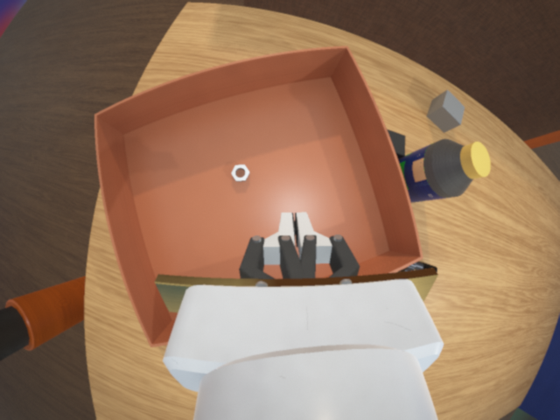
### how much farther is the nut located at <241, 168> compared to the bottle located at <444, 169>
7.0 cm.

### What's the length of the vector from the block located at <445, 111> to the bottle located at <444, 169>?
14.2 cm.

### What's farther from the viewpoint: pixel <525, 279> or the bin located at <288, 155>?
Pixel <525, 279>.

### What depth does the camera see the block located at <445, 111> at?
24.3 cm.

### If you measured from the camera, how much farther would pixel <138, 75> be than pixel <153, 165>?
89.6 cm.

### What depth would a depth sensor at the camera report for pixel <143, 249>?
22.1 cm.

